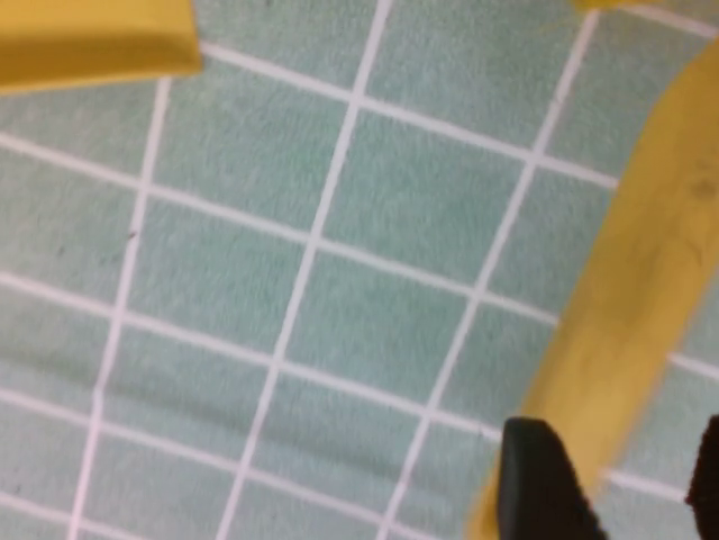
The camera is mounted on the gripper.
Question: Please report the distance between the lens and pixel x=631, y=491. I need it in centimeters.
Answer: 20.4

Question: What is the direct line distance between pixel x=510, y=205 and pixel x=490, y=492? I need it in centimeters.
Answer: 8.8

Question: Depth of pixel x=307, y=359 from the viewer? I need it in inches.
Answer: 7.8

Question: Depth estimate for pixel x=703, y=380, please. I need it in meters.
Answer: 0.191

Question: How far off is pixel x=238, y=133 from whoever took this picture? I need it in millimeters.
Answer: 176

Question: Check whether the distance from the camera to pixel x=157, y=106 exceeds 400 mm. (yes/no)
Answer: no

